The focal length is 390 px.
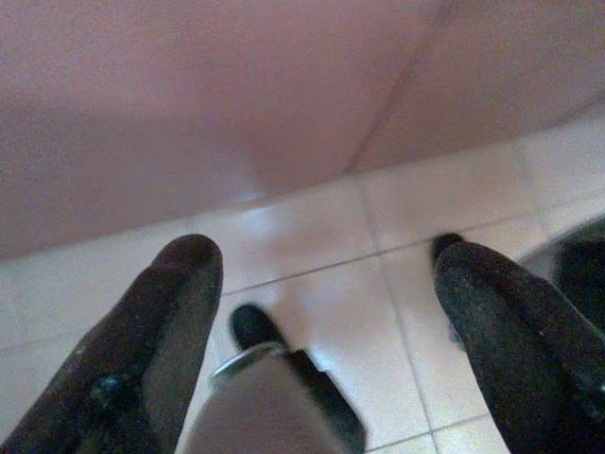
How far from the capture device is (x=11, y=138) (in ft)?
0.83

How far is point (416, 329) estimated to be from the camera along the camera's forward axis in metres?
0.64

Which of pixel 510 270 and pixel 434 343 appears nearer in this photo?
pixel 510 270

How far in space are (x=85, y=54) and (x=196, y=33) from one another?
0.06 m

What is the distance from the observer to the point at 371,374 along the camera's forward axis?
0.63m

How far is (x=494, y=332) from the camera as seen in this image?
7.6 centimetres

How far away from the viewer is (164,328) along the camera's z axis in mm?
64

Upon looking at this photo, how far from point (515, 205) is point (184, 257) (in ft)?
2.35

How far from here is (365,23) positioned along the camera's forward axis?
0.24 meters

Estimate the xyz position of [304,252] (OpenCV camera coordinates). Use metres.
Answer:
(0.000, 0.045, 0.644)

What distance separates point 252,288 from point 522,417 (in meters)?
0.58

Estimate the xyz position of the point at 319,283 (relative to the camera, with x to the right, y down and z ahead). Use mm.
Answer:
(25, 98, 641)

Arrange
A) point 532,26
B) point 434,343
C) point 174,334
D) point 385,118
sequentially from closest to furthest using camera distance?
point 174,334
point 532,26
point 385,118
point 434,343

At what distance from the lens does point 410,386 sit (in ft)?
2.05

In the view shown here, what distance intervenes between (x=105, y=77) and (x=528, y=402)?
24.8 cm

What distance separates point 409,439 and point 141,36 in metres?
0.67

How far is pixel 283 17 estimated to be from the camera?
0.21 meters

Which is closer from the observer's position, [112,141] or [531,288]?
[531,288]

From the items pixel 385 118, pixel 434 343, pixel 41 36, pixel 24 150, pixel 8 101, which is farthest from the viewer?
pixel 434 343

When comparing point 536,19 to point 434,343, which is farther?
point 434,343

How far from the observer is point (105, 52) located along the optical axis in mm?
203

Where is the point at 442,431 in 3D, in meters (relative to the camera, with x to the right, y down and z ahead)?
(0.226, 0.339, 0.621)

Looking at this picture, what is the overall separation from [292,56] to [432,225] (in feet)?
1.58
